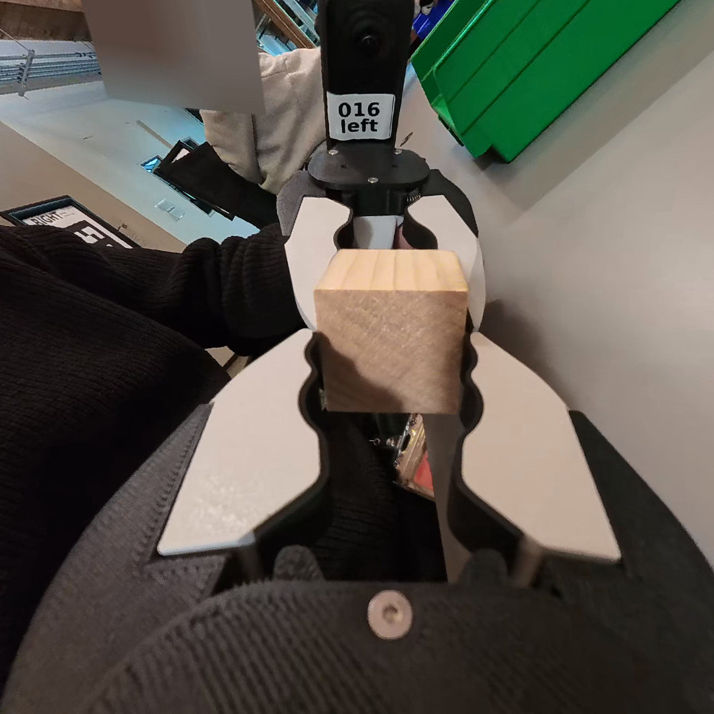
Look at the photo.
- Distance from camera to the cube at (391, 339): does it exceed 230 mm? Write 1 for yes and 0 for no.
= 0
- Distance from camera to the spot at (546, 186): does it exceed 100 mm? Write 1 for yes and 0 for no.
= 1
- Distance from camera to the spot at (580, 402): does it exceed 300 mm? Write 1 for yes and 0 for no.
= 0
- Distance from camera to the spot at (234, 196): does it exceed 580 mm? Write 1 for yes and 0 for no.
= 1
